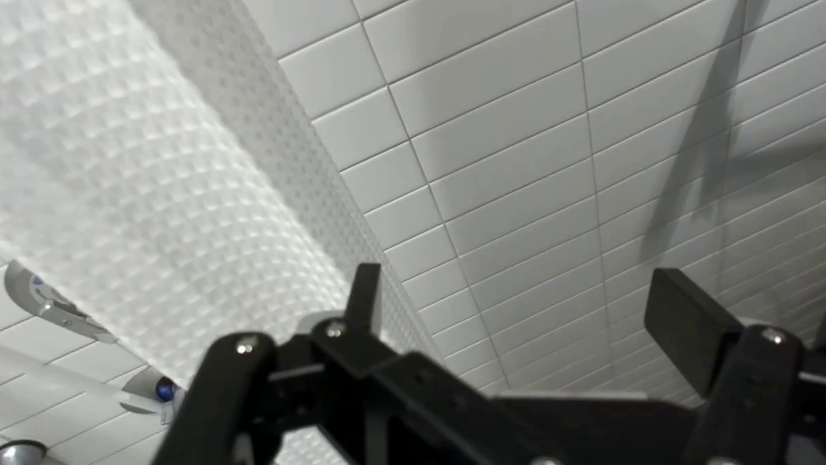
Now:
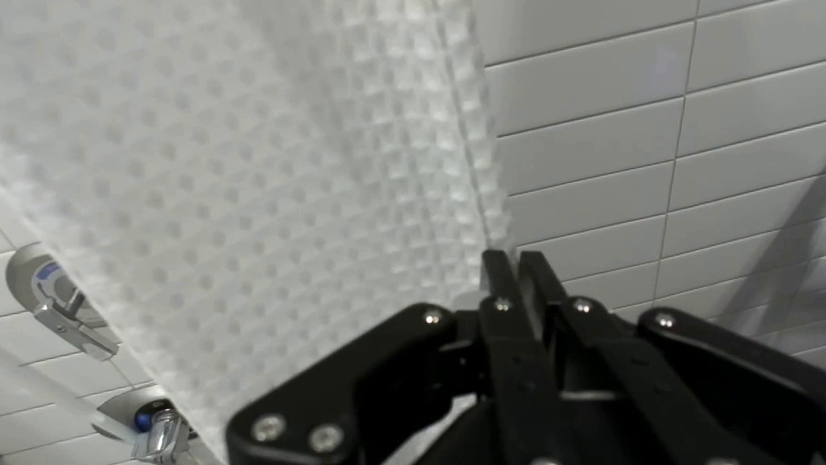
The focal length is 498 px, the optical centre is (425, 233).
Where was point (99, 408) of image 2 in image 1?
[123, 389]
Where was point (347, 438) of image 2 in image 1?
on the gripper
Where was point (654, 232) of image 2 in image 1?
[581, 131]
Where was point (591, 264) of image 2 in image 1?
[531, 172]
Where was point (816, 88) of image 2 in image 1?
out of view
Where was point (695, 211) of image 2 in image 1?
[614, 104]
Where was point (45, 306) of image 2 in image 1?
[47, 306]
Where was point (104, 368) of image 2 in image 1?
[119, 351]
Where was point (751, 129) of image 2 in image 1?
[646, 17]
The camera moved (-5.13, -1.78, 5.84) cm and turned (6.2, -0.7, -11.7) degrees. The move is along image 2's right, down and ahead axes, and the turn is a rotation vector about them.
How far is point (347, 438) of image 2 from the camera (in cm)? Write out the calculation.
Same point in image 1: it moves with the camera, so can't triangulate
Estimated depth: about 8.5 cm
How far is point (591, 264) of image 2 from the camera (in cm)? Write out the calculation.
Same point in image 1: (531, 172)
Lens distortion: small
Without the rotation = (531, 172) rotated by (-6.2, 0.7, 11.7) degrees = (541, 249)
Shift in x = 541 - 591 = -50 px
Pixels from centre = 541 - 425 = 116 px
Depth = (focal length * move right - pixels from centre * move ahead) / shift = (498 * (-5.13) - 116 * 5.84) / (-50) = (-2554.74 - 677.44) / (-50) = -3232.18 / (-50) = 64.6 cm
